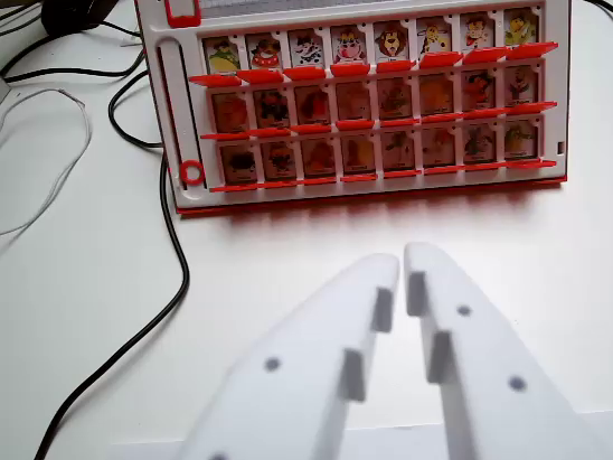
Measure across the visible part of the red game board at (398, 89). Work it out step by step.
Actual size: about 30.3 cm
Edge pixels: (153, 89), (568, 89)
Size in the image = 568 - 153 = 415 px
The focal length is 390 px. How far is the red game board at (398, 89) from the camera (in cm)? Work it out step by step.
Distance = focal length * actual size / size in the image = 390 * 30.3 / 415 = 28.5 cm
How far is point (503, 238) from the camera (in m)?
0.283
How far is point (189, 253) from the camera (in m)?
0.292
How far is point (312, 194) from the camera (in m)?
0.304
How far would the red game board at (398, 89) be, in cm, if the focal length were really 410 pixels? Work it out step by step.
Distance = focal length * actual size / size in the image = 410 * 30.3 / 415 = 29.9 cm
